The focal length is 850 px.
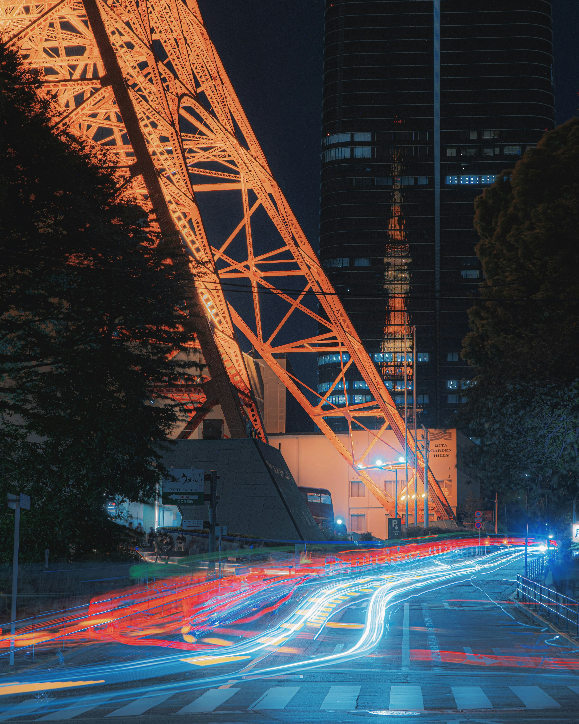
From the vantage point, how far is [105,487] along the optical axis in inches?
808

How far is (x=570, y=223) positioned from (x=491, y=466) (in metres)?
6.89

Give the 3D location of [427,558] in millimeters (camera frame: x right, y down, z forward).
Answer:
(8029, 11402, 49375)

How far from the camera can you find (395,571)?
131 feet

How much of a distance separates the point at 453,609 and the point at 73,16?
31750 millimetres

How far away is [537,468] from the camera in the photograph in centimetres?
2277

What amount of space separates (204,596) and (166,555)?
25.9ft

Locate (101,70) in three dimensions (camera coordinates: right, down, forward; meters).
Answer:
(-9.30, -14.40, 42.00)

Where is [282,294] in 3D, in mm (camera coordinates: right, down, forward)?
(-334, -3447, 43312)

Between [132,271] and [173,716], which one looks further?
[132,271]

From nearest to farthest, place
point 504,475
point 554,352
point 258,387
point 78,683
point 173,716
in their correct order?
point 173,716, point 78,683, point 554,352, point 504,475, point 258,387

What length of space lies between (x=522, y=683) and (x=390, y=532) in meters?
45.7

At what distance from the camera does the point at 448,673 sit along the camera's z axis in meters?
13.0

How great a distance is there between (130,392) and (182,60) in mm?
29044

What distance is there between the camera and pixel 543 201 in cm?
2144

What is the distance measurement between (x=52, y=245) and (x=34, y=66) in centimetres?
2187

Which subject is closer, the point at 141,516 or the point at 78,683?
the point at 78,683

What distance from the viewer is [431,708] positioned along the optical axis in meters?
10.2

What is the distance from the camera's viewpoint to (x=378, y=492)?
2569 inches

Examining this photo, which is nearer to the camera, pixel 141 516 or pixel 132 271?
pixel 132 271

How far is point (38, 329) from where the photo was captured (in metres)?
20.1

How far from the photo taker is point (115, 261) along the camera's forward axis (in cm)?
2091

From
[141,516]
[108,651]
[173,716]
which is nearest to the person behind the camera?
[173,716]
